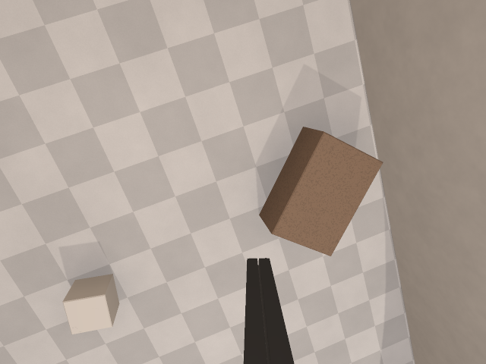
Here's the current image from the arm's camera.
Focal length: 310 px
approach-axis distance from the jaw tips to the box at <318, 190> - 9.2 centimetres
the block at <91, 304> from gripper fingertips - 17.0 centimetres
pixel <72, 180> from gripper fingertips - 17.8 centimetres
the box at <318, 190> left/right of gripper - right
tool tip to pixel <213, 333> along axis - 5.1 centimetres
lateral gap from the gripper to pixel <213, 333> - left: 3.4 centimetres
